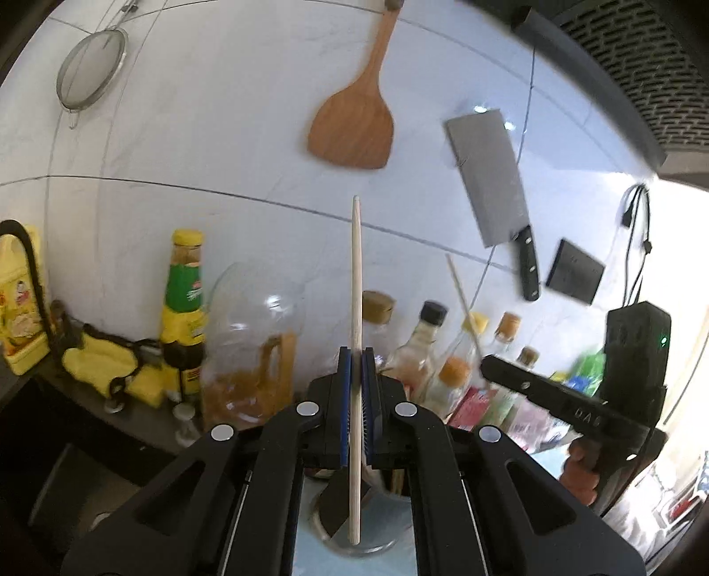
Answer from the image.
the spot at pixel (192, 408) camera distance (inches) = 11
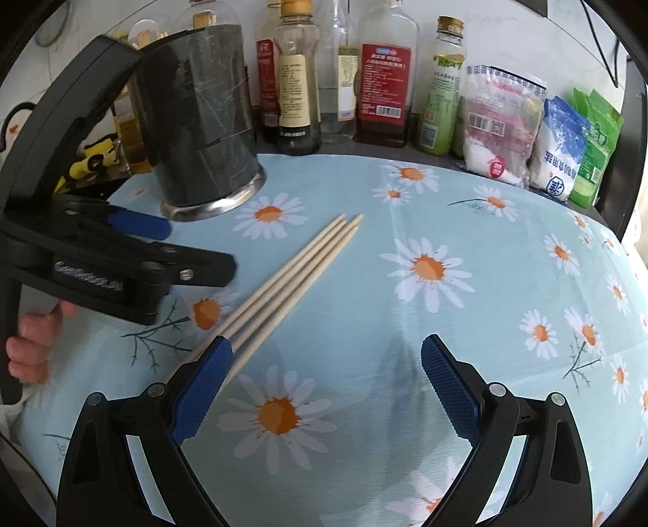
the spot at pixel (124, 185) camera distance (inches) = 10
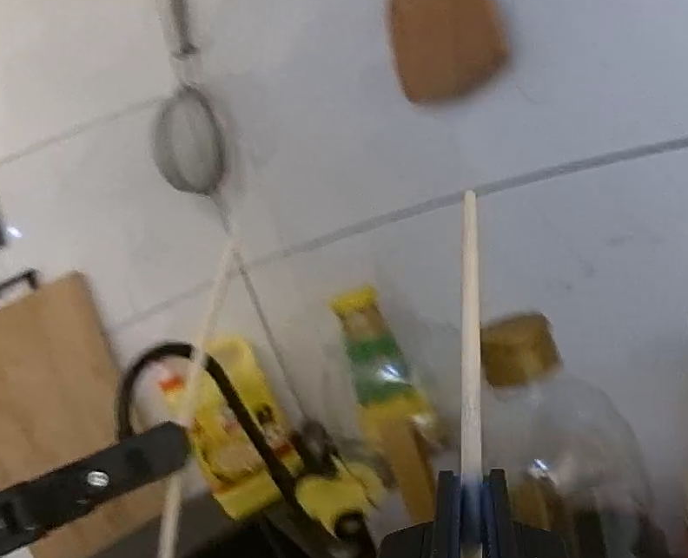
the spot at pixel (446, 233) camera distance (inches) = 15
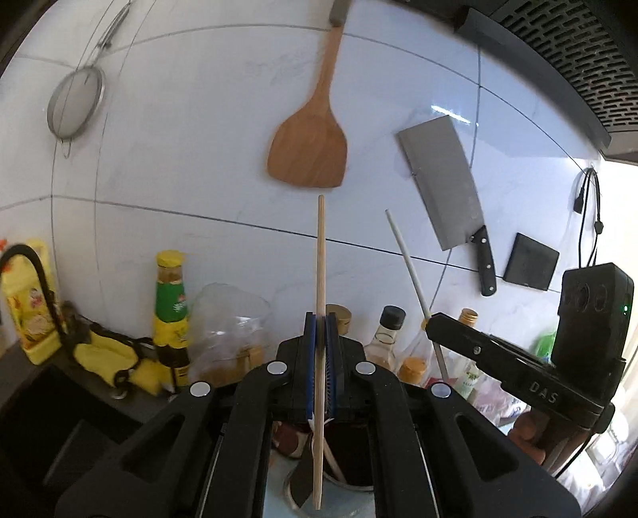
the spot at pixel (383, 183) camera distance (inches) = 12
